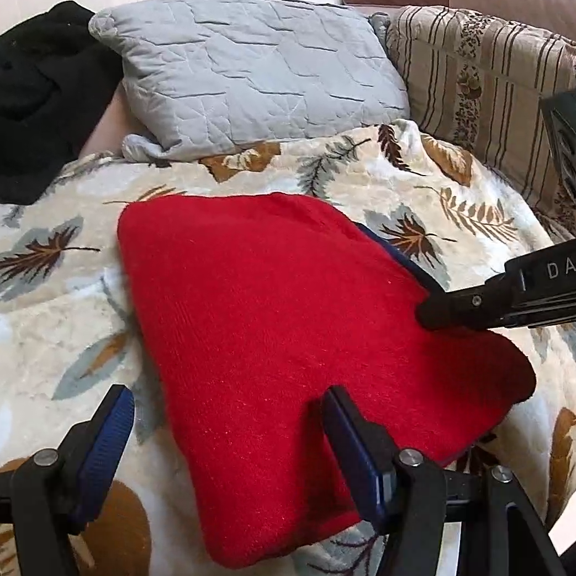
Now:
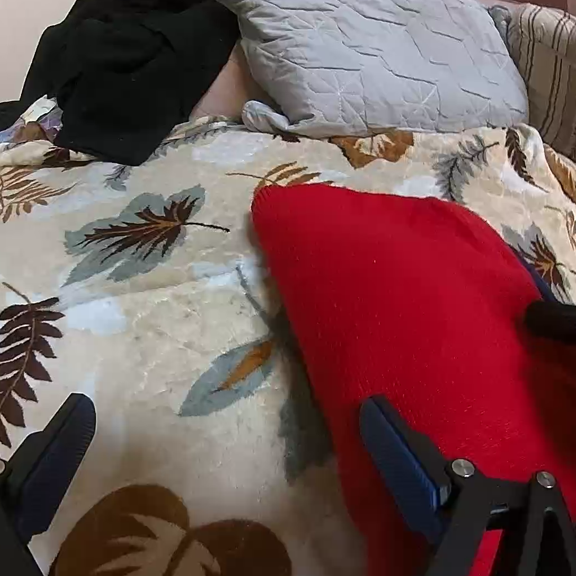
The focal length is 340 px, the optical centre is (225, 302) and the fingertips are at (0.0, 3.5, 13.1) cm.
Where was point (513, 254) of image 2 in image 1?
[359, 230]
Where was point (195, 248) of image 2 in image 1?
[70, 267]
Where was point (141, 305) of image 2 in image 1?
[24, 318]
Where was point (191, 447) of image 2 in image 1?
[61, 423]
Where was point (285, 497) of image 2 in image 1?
[138, 457]
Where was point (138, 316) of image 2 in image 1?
[21, 326]
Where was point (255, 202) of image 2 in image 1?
[120, 220]
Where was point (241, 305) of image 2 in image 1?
[102, 308]
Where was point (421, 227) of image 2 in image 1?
[260, 219]
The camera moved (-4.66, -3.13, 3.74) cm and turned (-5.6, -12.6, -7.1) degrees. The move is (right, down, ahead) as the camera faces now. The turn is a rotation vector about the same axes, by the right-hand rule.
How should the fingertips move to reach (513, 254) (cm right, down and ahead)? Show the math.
In image 1: (359, 230)
Lens distortion: too large to triangulate
Estimated depth: about 17.8 cm
Right of the camera: about 20.8 cm
Down from the camera: about -3.5 cm
From the fingertips = (right, down, depth) - fingertips = (20.8, -3.5, 17.8) - (0.0, 3.5, 13.1) = (20.8, -7.0, 4.7) cm
Between the fingers? no
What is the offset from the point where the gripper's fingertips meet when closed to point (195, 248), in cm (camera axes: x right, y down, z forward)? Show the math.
In image 1: (70, 267)
Lens distortion: too large to triangulate
Estimated depth: about 27.5 cm
Right of the camera = (x - centre x) * depth / focal length = (195 - 225) * 27.5 / 340 = -2.4 cm
Down from the camera = (y - centre y) * depth / focal length = (248 - 302) * 27.5 / 340 = -4.4 cm
From the fingertips = (right, down, depth) - fingertips = (-2.4, -4.4, 27.5) - (0.0, 3.5, 13.1) = (-2.4, -7.9, 14.4) cm
Between the fingers? no
